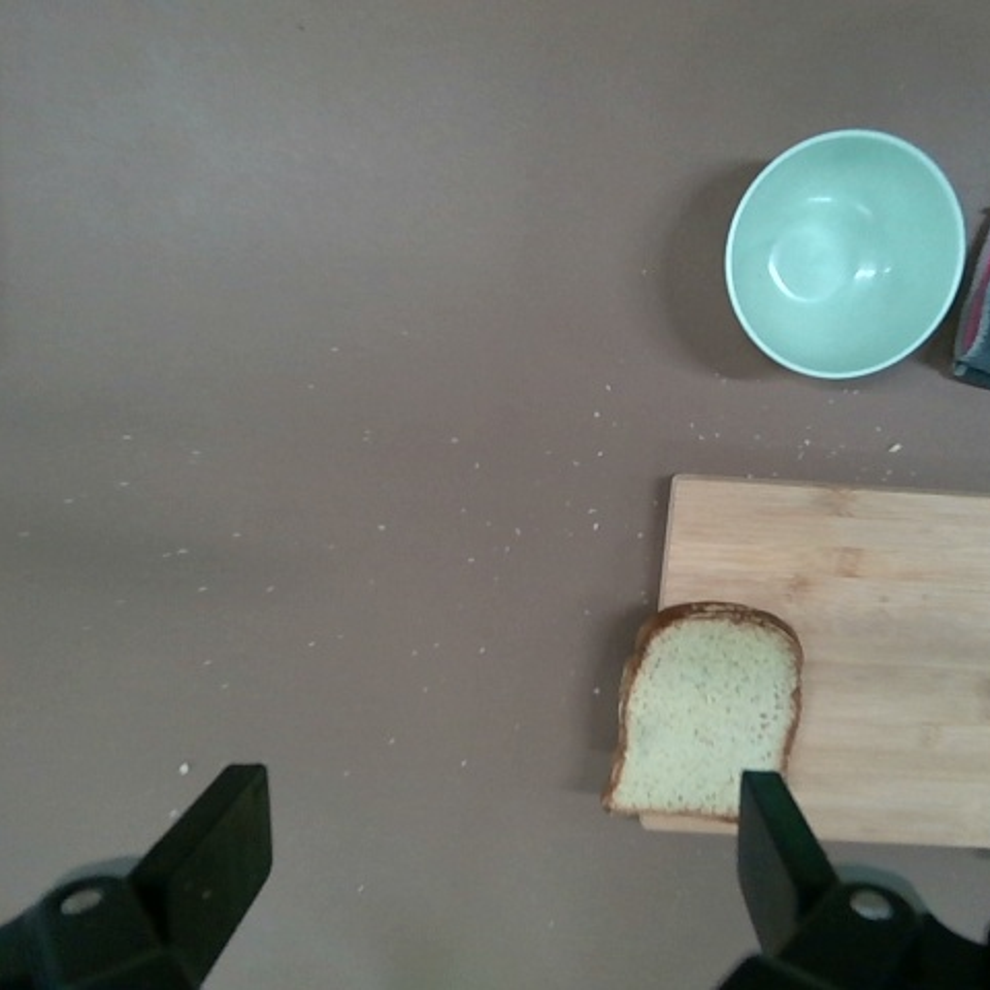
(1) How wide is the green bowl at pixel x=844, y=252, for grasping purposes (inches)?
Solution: Approximately 4.6 inches.
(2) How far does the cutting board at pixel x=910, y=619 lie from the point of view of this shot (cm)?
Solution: Approximately 48.7 centimeters.
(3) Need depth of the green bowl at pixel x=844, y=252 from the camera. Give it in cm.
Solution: Approximately 43.6 centimeters.
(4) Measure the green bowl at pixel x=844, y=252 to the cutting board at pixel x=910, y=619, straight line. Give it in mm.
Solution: Approximately 223 millimeters.
